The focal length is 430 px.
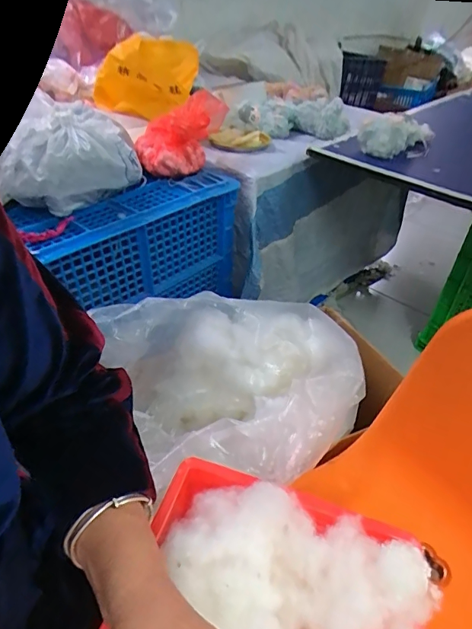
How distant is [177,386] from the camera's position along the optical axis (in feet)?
2.27

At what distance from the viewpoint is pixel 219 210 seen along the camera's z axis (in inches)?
31.20

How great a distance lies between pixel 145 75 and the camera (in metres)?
0.83

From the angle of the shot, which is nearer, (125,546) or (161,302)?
(125,546)

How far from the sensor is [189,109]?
75.5 centimetres

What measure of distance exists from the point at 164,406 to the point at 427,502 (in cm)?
39.2

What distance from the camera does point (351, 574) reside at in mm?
359

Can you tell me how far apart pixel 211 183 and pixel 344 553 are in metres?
0.61

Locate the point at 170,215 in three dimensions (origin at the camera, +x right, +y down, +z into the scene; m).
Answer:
(-0.107, -0.163, 0.706)

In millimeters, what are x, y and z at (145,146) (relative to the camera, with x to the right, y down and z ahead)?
(-162, -301, 771)

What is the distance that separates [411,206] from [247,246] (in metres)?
1.30

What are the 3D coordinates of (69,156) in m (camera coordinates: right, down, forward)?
(-0.239, -0.227, 0.616)

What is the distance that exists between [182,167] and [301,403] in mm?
451

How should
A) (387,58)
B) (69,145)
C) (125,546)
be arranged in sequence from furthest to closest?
(387,58) > (69,145) > (125,546)

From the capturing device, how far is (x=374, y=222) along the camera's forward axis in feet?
4.17

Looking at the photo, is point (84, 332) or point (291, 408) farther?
point (291, 408)

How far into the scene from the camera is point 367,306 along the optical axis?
4.552 feet

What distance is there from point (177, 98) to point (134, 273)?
0.40 metres

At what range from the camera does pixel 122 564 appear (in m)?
0.28

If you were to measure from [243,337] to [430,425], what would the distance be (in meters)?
0.30

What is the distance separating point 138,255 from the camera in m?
0.70

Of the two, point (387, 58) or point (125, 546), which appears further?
point (387, 58)

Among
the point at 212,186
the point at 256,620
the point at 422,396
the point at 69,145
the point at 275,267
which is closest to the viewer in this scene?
the point at 256,620
